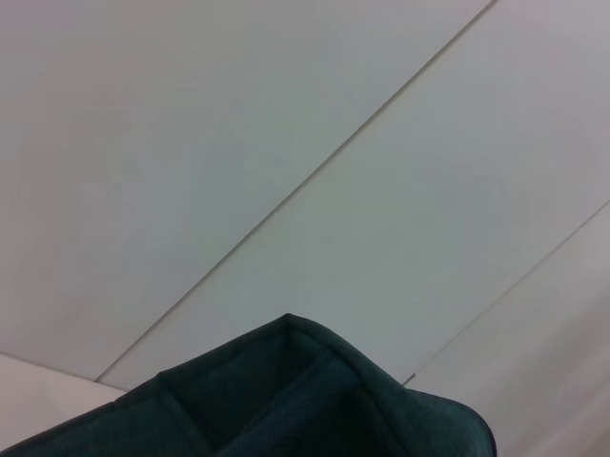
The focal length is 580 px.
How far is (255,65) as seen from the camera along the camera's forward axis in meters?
0.341

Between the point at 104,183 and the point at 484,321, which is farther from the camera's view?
the point at 484,321

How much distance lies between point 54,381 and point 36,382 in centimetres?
1.8

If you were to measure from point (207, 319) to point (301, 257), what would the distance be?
0.294 feet

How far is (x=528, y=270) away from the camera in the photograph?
687mm

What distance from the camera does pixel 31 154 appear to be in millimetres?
309

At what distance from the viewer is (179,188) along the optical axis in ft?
1.208

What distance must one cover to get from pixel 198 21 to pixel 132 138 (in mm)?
75

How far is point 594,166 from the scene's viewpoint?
23.91 inches

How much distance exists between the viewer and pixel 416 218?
51.2cm

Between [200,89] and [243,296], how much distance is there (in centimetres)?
18.8

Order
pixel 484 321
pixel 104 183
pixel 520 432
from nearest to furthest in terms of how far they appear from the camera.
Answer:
1. pixel 104 183
2. pixel 484 321
3. pixel 520 432

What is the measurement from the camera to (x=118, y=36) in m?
0.293

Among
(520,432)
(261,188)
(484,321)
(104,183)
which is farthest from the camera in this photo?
(520,432)

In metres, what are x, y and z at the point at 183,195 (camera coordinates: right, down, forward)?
(-0.074, -0.023, 0.374)

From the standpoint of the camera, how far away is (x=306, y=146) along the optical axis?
39.7cm

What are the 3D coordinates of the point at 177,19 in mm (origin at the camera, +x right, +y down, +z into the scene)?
(-62, -110, 302)

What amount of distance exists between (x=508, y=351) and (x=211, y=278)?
0.545 meters

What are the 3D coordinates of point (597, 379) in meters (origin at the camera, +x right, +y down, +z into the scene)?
(0.579, 0.289, 1.140)

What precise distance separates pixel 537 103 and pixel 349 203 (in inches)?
7.28

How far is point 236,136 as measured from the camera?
365 millimetres

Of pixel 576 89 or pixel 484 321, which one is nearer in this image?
pixel 576 89

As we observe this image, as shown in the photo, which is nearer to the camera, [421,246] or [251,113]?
[251,113]
